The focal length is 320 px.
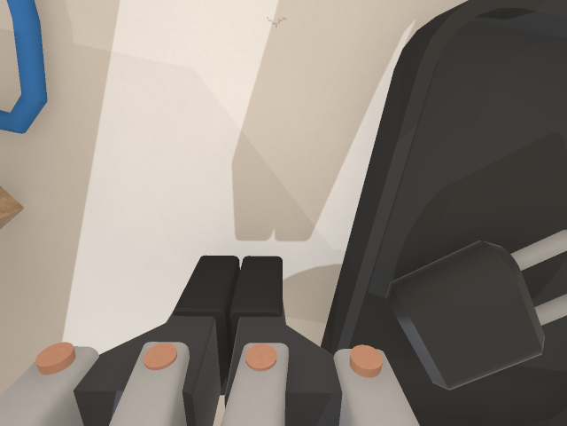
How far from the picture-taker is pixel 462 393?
0.103m

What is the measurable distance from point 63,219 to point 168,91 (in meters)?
0.046

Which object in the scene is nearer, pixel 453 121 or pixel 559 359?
pixel 453 121

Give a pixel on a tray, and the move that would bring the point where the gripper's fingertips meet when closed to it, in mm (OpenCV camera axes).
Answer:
(466,197), offset (56, -24, -2)

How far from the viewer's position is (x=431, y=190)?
7.9cm

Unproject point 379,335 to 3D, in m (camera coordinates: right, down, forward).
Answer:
(0.029, 0.036, 0.095)

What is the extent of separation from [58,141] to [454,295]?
4.00 inches

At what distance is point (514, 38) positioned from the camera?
0.067m

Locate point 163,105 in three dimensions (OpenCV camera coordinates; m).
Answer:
(-0.028, -0.025, 0.075)

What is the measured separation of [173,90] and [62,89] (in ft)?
0.084

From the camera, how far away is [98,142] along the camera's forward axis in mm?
78

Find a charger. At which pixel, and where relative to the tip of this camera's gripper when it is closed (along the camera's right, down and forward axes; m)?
[475, 310], offset (0.055, 0.002, -0.007)

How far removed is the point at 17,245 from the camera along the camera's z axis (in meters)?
0.088

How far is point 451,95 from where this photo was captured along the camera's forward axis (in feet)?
0.232

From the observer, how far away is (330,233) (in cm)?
8.6

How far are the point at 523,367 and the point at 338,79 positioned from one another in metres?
0.104

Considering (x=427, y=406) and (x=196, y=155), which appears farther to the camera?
(x=427, y=406)

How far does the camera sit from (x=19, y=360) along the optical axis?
10.2 cm
